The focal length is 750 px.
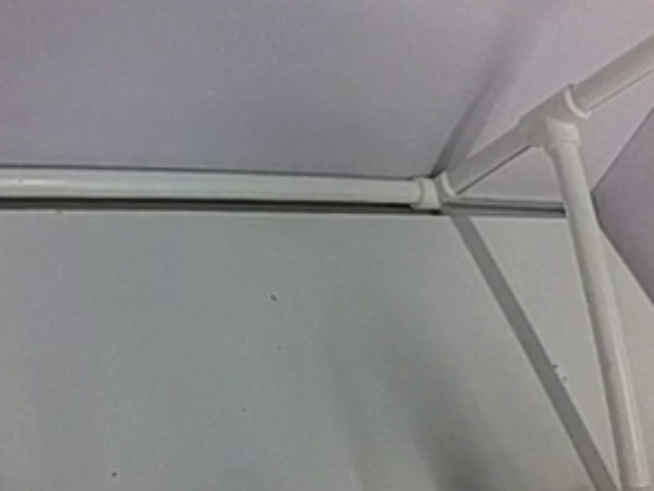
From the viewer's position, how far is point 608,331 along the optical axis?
0.585 metres

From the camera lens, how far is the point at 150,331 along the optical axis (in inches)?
21.24

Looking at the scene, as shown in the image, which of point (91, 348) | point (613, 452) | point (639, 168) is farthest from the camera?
point (639, 168)

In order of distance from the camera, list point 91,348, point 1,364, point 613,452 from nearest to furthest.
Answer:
1. point 1,364
2. point 91,348
3. point 613,452

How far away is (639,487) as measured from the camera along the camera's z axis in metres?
0.549

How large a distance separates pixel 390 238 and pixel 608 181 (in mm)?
367

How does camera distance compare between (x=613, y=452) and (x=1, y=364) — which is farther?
(x=613, y=452)

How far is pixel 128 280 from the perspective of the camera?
56.5cm

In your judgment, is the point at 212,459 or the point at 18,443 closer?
the point at 18,443

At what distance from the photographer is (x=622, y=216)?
35.20 inches

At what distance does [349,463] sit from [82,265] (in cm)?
25.1

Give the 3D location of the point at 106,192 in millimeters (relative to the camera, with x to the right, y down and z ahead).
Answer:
(-186, -45, 616)

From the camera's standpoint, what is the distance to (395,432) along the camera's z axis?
555 millimetres

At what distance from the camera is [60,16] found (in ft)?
1.687

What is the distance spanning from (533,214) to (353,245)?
0.876 ft

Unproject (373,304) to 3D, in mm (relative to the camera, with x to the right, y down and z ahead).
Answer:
(40, 51, 643)

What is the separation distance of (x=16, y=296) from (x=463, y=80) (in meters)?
0.455

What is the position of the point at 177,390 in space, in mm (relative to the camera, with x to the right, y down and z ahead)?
(-104, 101, 510)

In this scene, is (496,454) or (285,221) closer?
(496,454)

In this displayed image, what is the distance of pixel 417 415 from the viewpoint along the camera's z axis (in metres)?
0.576

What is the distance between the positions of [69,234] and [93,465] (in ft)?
0.672

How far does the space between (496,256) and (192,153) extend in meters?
0.324

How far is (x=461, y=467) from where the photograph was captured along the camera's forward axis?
1.810 ft
